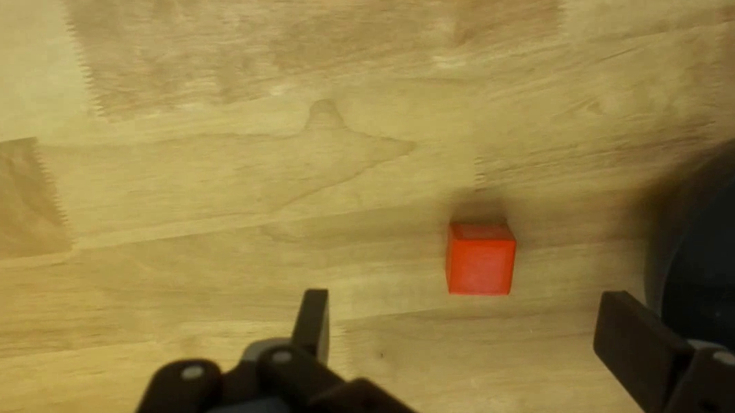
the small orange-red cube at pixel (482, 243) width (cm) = 3.9
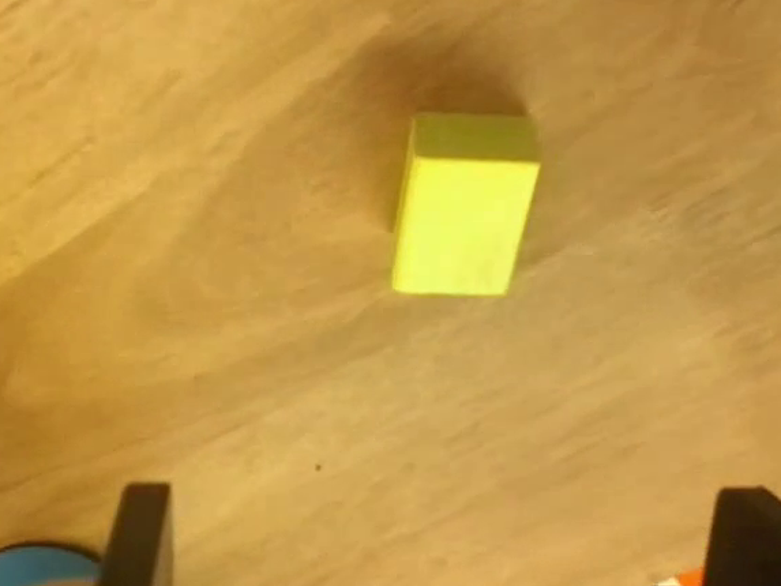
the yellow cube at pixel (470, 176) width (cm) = 2.9
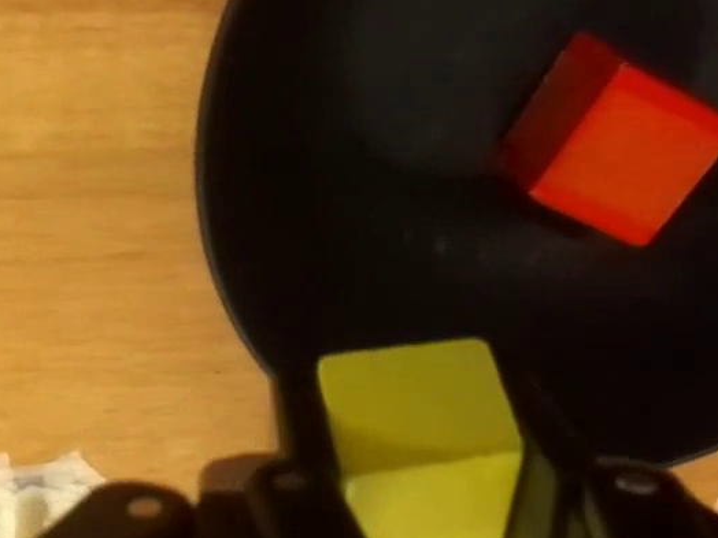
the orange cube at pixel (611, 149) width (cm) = 4.4
